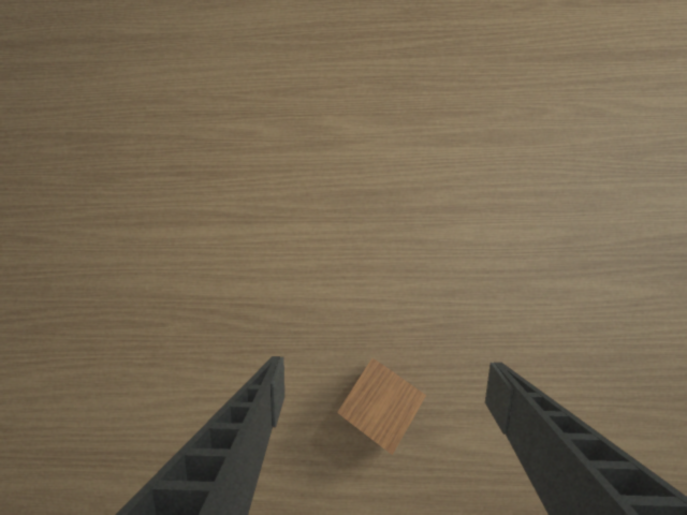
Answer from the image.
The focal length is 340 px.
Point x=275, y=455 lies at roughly 8.6 inches from the camera.
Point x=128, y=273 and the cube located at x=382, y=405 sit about 8.7 inches from each other.
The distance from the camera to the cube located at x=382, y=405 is 7.6 inches.
